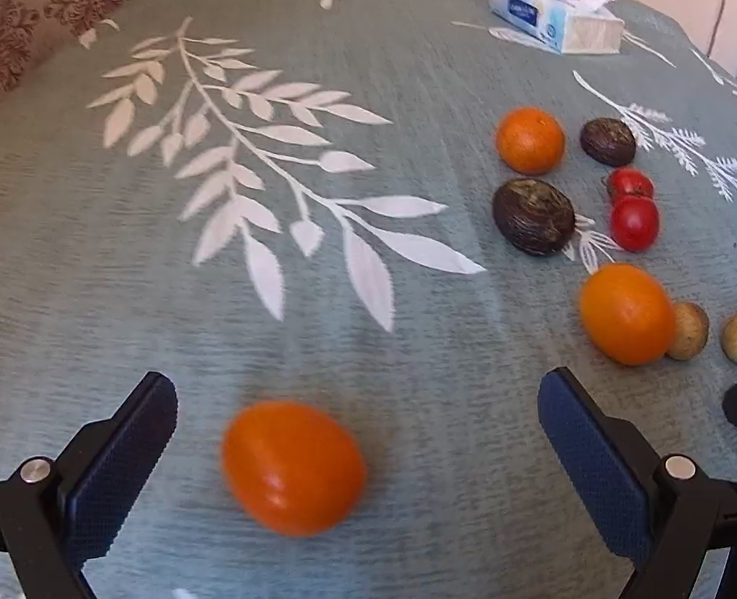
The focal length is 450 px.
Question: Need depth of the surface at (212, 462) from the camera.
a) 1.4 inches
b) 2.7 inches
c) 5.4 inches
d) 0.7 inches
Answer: c)

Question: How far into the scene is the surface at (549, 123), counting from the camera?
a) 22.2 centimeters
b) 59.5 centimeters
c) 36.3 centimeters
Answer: a)

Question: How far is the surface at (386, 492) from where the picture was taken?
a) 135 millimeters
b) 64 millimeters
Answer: a)

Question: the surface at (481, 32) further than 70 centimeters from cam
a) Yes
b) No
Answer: b)

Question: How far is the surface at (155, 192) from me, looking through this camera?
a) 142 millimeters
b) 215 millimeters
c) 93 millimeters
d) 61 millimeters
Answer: b)

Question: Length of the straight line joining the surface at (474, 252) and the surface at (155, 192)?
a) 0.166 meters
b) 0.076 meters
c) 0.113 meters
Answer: a)

